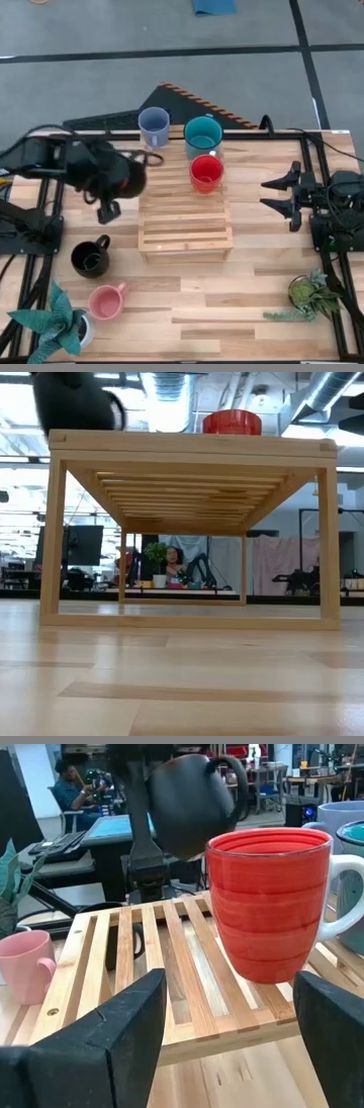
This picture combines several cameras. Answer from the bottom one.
**How far must the jaws travel forward to reach the level of the red mug located at x=267, y=905? Give it in inches. Reply in plain English.**
Looks like 4.5 inches.

**Which way to the red mug located at x=267, y=905 from the tool tip, left or right? Reply in plain English.**
Right.

